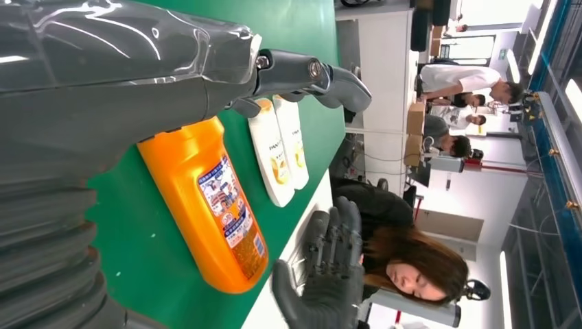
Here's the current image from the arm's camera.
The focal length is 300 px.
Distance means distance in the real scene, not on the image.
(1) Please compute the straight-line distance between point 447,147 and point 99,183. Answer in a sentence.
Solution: Point 99,183 lies at a distance from point 447,147 of about 2.895 m.
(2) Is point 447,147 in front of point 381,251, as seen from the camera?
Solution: No.
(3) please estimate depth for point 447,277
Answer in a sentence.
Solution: Measured from the camera, point 447,277 is 0.972 m away.
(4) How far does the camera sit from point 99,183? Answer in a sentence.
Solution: From where the picture was taken, point 99,183 is about 0.240 m away.
